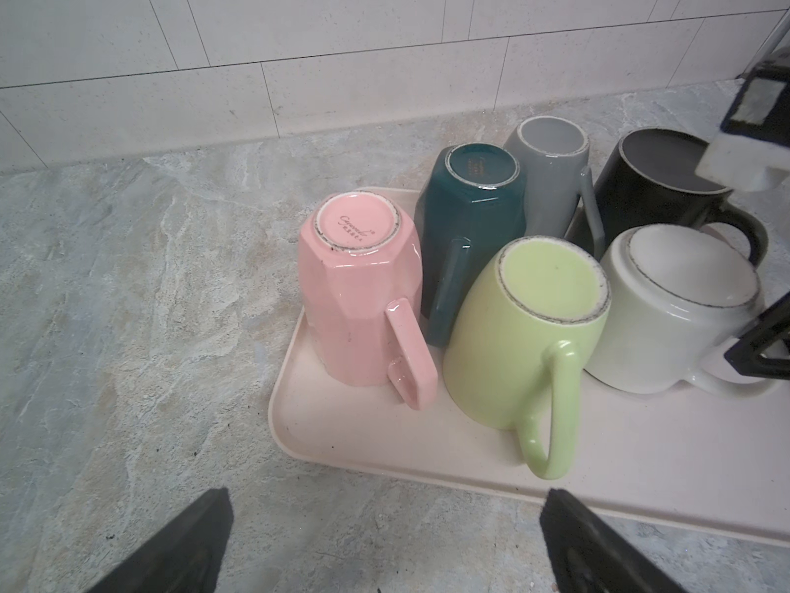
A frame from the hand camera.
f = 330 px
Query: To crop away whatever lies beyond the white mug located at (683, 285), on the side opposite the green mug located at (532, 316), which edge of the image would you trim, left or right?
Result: right
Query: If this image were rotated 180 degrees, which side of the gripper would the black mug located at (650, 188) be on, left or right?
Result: left
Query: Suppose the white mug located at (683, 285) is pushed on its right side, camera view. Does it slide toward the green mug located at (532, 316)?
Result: yes
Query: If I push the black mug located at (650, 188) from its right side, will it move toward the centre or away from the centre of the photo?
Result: toward the centre
